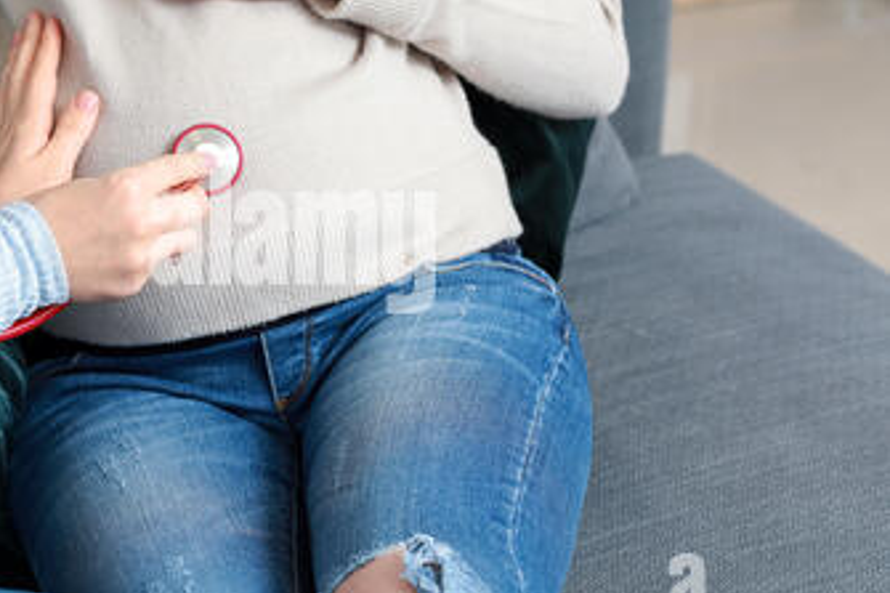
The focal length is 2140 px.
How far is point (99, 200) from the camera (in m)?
1.33
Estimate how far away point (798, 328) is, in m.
1.66
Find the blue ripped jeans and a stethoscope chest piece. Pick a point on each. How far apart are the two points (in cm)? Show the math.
Blue ripped jeans: pixel (320, 464), depth ≈ 137.8 cm
Stethoscope chest piece: pixel (213, 150), depth ≈ 142.0 cm
Gap across the image ≈ 21.6 cm
Depth gap = 142.0 - 137.8 = 4.2 cm
Total distance = sqrt(gap across the image^2 + depth gap^2) = sqrt(21.6^2 + 4.2^2) = 22.0 cm
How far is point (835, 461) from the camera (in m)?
1.52
